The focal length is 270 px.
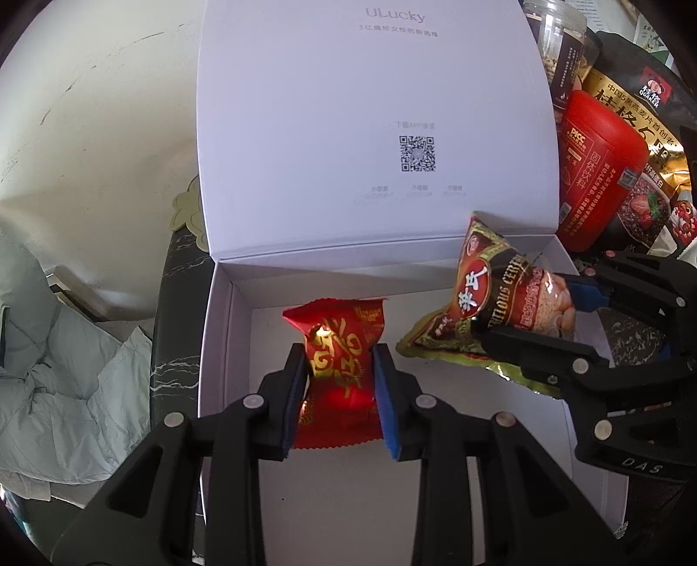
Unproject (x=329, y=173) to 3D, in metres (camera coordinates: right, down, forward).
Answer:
(-0.005, -0.051, 0.122)

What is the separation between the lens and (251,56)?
3.86 inches

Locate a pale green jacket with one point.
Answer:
(61,370)

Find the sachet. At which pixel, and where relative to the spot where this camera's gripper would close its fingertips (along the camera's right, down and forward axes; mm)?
(492,296), offset (65, -27, -31)

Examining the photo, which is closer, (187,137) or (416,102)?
(416,102)

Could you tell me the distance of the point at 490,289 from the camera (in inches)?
3.97

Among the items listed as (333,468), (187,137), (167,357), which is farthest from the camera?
(187,137)

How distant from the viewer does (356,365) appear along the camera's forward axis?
4.21 inches

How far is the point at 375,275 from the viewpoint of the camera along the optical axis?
0.159 meters

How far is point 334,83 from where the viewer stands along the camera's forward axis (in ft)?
0.350

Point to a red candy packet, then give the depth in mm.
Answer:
(338, 348), 107 mm

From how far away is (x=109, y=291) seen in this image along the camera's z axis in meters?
0.450

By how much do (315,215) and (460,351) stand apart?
0.329 feet

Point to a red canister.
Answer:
[597, 174]

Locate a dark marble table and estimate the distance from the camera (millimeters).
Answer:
(174, 348), 166 millimeters

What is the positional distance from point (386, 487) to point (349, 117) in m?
0.196

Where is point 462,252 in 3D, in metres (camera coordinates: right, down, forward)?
(0.062, -0.013, 0.125)

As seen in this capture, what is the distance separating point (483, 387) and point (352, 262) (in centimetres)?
11.6

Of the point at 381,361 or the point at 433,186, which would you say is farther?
the point at 433,186

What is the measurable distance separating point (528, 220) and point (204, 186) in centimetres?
19.1

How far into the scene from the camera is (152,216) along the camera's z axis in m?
0.338

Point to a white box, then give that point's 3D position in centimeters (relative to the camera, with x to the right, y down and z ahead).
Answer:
[220,348], at (-6.0, 3.5, 12.1)

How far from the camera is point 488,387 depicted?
14.3 cm
